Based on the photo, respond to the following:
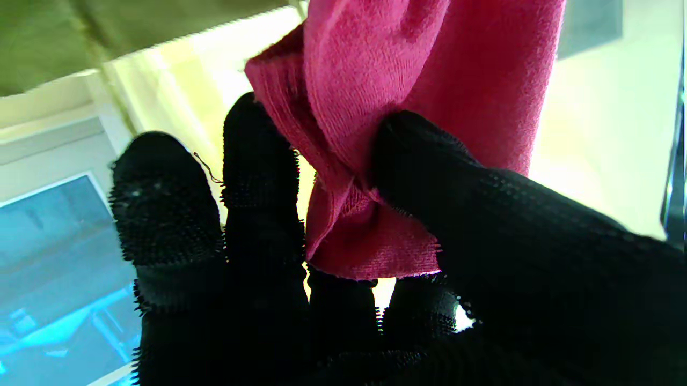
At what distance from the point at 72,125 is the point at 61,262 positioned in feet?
0.45

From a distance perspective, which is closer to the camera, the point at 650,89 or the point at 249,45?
the point at 249,45

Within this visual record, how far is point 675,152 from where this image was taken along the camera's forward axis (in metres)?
0.86

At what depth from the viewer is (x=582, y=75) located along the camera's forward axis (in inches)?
27.11

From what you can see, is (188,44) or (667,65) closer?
(188,44)

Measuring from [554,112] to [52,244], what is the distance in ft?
3.03

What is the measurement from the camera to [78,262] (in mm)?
294

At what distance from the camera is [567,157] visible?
28.66 inches

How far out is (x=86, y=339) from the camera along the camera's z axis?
30.0 cm

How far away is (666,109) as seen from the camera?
78.9cm

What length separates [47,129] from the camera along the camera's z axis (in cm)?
28.3

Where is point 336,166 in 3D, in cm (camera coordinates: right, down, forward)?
(-0.1, -0.9, 9.0)

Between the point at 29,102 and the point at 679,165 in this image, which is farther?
the point at 679,165

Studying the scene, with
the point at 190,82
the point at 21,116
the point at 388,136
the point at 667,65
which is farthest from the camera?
the point at 667,65

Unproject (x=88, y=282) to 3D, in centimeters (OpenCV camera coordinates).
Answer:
(-25.7, 8.8, 29.9)

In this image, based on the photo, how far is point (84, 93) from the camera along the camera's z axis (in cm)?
29.9

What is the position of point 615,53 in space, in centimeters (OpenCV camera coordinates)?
(67.3, -34.9, 70.0)

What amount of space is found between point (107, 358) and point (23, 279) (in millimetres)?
114

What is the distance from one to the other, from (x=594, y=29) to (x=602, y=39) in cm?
3.8

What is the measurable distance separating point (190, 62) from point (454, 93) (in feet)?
1.18

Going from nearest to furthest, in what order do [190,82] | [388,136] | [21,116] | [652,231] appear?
[388,136]
[21,116]
[190,82]
[652,231]

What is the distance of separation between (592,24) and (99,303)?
1.03m

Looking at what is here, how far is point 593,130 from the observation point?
735 mm
